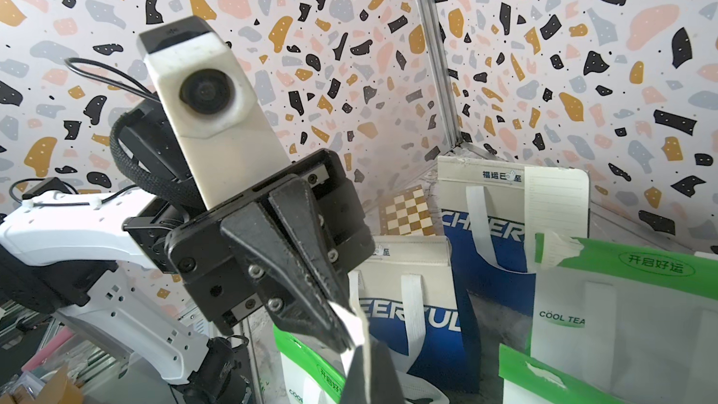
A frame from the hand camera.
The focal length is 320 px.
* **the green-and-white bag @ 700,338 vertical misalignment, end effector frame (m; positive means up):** -0.150
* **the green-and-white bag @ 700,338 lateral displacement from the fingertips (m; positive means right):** 0.279
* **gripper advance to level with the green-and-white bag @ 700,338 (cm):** 12.9
